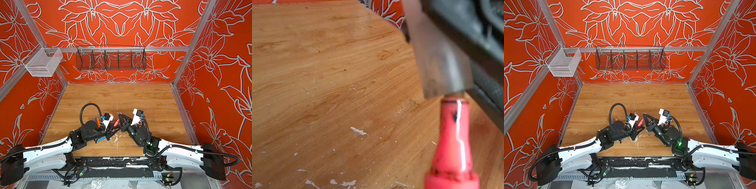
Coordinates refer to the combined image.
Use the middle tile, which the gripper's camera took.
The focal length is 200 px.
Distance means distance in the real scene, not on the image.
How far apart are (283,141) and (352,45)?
0.30 metres

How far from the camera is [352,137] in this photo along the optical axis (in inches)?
14.07

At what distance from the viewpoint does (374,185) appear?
30.1 cm

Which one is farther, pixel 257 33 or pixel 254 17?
pixel 254 17

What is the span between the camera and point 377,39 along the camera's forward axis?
61.5cm

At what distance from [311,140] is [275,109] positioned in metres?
0.08

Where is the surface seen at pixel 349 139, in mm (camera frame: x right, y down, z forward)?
(-42, 70, 354)

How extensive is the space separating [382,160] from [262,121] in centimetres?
18.1

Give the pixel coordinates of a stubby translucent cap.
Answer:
(433, 39)

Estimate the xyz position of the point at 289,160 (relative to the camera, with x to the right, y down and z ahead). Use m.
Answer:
(-0.112, 0.085, 0.318)

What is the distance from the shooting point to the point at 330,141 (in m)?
0.35

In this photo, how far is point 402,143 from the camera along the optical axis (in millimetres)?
360

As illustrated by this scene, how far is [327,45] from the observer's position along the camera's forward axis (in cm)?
53.7

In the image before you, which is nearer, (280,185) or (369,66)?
(280,185)

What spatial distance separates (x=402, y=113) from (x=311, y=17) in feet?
1.22

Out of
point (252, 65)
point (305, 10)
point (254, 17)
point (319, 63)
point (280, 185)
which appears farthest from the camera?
point (305, 10)

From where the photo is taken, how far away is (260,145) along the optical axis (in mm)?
331

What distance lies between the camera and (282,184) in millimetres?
293
